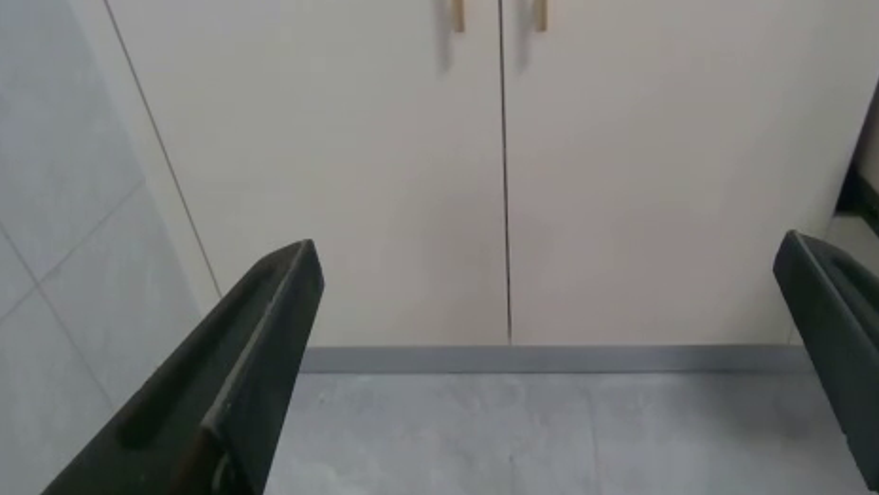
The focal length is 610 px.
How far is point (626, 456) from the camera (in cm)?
89.1
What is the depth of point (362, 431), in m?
0.946
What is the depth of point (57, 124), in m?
0.605
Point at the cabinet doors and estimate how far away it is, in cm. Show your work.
Position in the image: (660, 145)
Edge pixels: (506, 139), (855, 139)
Size in the image = 855 - 506 = 349 px
Actual size ~ 40.1 cm
Depth = focal length * actual size / size in the image = 610 * 40.1 / 349 = 70.1 cm
